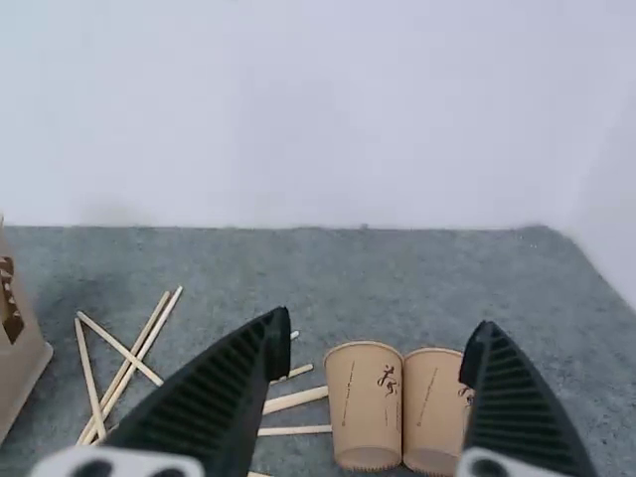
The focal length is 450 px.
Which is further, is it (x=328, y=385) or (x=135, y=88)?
(x=135, y=88)

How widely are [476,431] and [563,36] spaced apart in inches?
21.37

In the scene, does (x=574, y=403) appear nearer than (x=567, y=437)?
No

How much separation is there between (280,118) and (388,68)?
0.454ft

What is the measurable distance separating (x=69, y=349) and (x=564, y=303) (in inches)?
21.12

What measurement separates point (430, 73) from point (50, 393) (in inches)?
19.92

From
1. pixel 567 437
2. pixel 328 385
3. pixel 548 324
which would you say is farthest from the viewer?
pixel 548 324

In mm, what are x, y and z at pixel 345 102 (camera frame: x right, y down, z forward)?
(37, -157, 539)

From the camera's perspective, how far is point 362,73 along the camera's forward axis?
51.9cm

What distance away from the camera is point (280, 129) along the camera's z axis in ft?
1.836

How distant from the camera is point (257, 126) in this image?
1.823ft

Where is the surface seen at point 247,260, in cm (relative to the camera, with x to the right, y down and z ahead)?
(-8.2, 3.3, 55.9)

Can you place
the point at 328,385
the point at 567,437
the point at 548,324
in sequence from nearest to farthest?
the point at 567,437 < the point at 328,385 < the point at 548,324

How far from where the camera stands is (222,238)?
0.591m

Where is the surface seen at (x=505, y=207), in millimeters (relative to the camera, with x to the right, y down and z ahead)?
(270, -39, 640)

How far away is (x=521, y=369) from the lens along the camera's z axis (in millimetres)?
100

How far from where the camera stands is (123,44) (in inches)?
19.16

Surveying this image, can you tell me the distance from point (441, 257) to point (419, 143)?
0.149 metres

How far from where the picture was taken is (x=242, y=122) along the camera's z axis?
552mm

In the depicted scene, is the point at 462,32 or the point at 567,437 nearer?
the point at 567,437

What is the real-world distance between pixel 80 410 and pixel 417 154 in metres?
0.463

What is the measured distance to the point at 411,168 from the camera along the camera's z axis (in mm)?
596

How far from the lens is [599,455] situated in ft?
1.250
